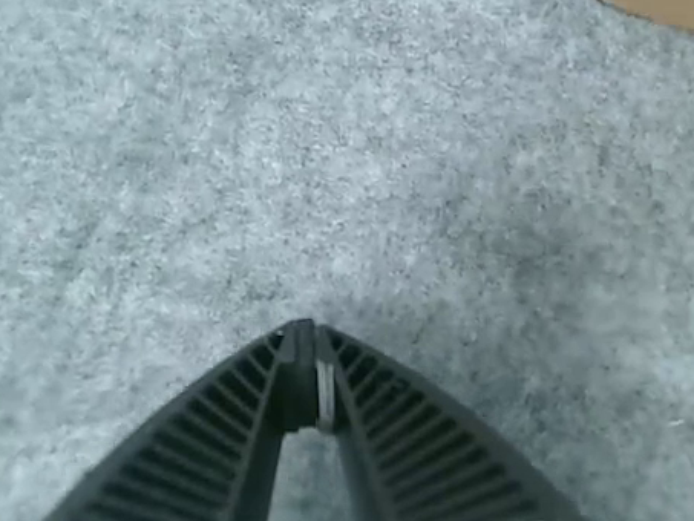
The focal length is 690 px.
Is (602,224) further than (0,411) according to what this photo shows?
Yes

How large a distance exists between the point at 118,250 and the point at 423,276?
0.072 metres

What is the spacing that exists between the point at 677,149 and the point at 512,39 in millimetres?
55

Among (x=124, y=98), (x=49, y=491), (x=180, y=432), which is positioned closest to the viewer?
(x=180, y=432)

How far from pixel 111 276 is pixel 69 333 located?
0.59 inches

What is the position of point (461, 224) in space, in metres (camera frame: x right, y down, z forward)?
(0.029, -0.009, 0.174)

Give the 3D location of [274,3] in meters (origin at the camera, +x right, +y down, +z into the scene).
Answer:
(-0.020, -0.070, 0.186)

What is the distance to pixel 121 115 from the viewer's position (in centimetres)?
17.1

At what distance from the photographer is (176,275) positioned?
0.161 meters

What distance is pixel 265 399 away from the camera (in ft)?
0.349

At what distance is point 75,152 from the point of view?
167 millimetres

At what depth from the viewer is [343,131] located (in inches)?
6.98

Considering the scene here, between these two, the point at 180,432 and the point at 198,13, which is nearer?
the point at 180,432

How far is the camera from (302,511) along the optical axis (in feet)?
0.493

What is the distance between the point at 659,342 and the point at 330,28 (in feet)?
0.387

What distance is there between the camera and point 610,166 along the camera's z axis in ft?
0.606

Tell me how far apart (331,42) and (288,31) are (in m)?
0.012

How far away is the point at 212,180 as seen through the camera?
0.554ft

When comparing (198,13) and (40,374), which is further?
(198,13)

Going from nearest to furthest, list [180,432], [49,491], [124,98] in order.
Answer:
[180,432]
[49,491]
[124,98]

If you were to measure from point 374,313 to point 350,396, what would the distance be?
5.8 cm

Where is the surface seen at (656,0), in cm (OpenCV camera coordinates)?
(8.9, -7.5, 19.4)

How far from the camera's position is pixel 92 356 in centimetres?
15.4
